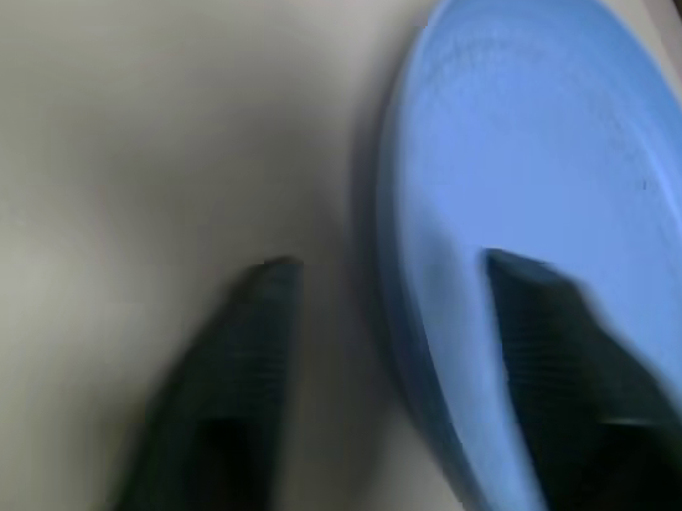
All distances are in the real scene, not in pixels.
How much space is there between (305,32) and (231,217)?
0.207ft

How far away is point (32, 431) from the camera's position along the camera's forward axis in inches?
3.17

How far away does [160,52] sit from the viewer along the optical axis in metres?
0.109

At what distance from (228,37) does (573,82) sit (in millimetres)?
147

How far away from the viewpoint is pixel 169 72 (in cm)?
10.9

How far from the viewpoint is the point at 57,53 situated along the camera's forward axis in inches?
3.78

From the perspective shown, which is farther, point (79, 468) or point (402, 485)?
point (402, 485)

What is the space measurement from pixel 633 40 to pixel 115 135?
0.719 feet

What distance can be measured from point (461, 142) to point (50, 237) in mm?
113

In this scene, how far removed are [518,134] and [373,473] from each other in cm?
12.1

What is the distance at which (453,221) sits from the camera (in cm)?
13.6

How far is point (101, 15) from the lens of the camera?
0.338 feet

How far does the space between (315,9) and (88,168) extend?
0.275 feet

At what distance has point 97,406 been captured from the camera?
8.7 centimetres

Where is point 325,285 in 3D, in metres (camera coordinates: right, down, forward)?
(-0.004, 0.007, 0.116)

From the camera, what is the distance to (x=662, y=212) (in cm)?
21.9

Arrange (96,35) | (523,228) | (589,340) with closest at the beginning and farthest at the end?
(589,340) → (96,35) → (523,228)

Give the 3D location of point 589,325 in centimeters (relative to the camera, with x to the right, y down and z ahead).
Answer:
(3.7, 1.1, 7.4)

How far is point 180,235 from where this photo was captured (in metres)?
0.102

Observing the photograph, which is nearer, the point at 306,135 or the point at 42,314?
the point at 42,314

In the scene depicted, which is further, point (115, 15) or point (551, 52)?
point (551, 52)

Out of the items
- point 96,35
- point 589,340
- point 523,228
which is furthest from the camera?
point 523,228

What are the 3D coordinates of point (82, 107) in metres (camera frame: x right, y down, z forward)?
(-0.052, -0.030, 0.097)
